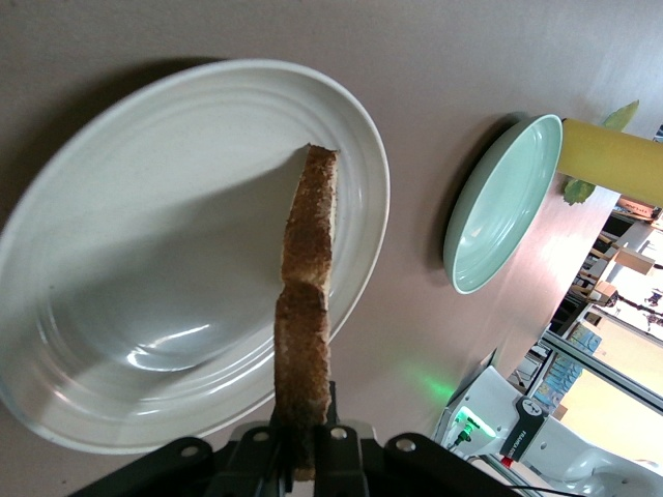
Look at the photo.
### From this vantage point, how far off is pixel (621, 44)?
It's 50.2 centimetres away.

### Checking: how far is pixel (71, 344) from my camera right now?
The camera is 15.9 centimetres from pixel (71, 344).

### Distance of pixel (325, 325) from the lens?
Around 13.4 centimetres.

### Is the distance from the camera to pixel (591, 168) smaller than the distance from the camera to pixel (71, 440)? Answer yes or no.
No.

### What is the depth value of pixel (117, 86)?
14.1 centimetres from the camera.

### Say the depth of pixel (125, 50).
Estimated at 13.8 centimetres.

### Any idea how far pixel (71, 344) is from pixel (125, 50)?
Close to 11.4 centimetres.

